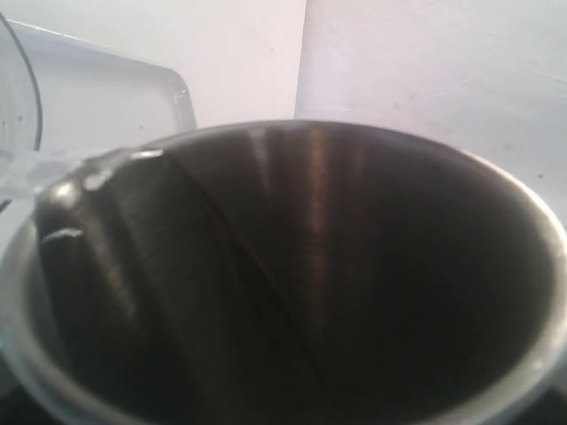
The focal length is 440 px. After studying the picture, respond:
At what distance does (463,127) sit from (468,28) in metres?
0.16

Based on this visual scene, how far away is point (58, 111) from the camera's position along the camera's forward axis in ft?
1.09

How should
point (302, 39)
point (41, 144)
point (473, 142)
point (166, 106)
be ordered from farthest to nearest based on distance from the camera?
1. point (302, 39)
2. point (473, 142)
3. point (166, 106)
4. point (41, 144)

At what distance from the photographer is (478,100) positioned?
25.33 inches

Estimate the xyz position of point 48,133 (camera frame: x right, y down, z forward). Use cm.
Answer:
(-17.0, -4.3, 32.1)

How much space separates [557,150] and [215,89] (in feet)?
1.46

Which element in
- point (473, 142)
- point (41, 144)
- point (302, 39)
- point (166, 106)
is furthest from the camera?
point (302, 39)

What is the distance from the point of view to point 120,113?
0.39m

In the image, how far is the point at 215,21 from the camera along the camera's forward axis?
0.58 m

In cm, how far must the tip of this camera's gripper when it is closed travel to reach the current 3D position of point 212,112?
44.2

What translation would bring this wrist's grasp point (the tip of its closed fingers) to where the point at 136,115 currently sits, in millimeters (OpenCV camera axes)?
(-138, -106, 290)

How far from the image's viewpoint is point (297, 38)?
0.87 meters

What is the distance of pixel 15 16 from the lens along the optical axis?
1.040ft

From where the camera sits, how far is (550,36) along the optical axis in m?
0.61

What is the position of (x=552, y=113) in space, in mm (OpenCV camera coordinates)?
(359, -105, 586)

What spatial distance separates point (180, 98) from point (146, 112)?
61 mm

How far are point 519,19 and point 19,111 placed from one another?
0.65 m

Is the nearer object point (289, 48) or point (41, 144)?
point (41, 144)

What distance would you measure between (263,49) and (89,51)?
37.9cm

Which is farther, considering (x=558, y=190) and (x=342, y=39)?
(x=342, y=39)

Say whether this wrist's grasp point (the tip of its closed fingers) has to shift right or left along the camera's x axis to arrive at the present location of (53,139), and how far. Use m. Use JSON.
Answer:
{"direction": "left", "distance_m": 0.169}

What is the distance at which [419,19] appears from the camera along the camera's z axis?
727 millimetres

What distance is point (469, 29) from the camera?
678 millimetres

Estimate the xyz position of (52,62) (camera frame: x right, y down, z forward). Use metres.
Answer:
(-0.176, -0.100, 0.337)

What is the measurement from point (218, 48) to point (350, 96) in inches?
10.93

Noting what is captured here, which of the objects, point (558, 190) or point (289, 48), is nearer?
point (558, 190)
